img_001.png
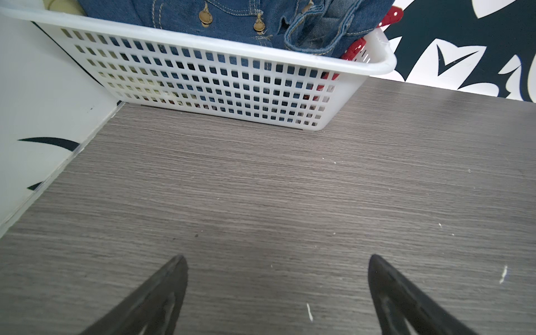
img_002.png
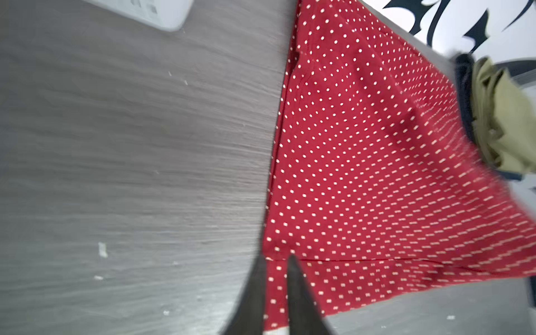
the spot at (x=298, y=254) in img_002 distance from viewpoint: 0.200 m
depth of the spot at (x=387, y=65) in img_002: 0.320 m
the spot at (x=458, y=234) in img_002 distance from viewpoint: 0.288 m
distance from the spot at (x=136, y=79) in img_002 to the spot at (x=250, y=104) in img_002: 0.104 m
